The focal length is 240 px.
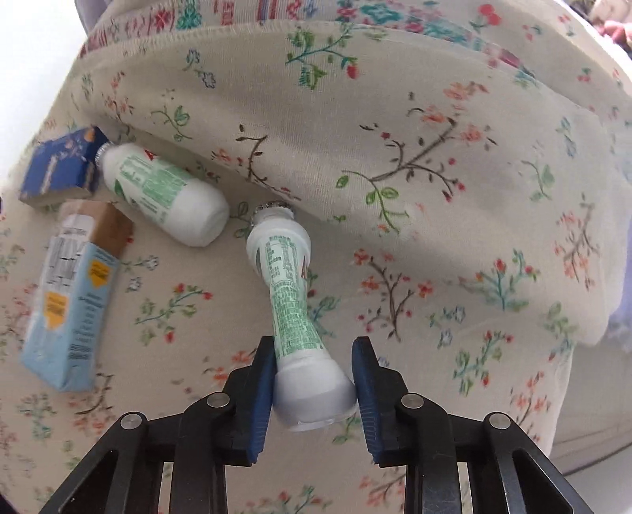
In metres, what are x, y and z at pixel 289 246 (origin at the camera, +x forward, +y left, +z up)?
(0.134, 0.016, 0.010)

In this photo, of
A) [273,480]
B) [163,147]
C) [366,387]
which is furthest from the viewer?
[163,147]

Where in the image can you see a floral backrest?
[394, 119]

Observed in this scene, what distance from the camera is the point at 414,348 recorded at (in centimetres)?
17.6

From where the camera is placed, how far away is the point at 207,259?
187 mm

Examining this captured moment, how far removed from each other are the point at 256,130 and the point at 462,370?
0.235 metres

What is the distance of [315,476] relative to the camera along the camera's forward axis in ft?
0.459

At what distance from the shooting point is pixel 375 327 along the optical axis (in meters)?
0.179

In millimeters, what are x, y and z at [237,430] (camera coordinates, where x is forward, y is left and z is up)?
(61, 25, -49)

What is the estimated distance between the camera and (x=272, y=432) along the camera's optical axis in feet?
0.492

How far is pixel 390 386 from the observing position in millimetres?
78

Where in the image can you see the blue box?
[59,165]

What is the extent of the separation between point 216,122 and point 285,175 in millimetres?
65

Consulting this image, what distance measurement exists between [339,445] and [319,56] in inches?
9.80

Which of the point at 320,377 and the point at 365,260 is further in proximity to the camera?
the point at 365,260

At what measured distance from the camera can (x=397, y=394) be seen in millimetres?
75

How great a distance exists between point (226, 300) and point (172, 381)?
0.080 meters

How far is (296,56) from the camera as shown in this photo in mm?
104

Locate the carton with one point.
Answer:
(70, 300)
